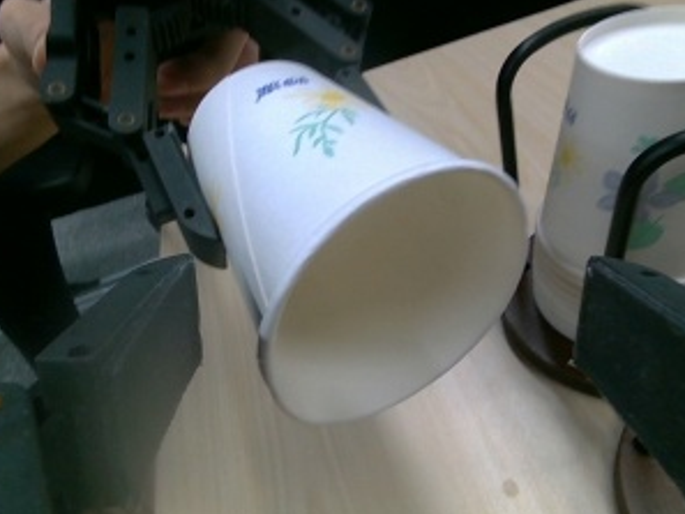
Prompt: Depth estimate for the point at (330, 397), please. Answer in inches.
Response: 4.4 in.

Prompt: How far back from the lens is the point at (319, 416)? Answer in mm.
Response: 110 mm.

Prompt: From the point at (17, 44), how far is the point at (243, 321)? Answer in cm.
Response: 17.7 cm.

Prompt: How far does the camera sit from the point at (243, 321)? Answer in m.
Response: 0.297 m.

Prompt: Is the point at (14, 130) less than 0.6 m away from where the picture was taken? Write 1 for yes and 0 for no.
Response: 1

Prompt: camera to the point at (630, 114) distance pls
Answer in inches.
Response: 6.0 in.

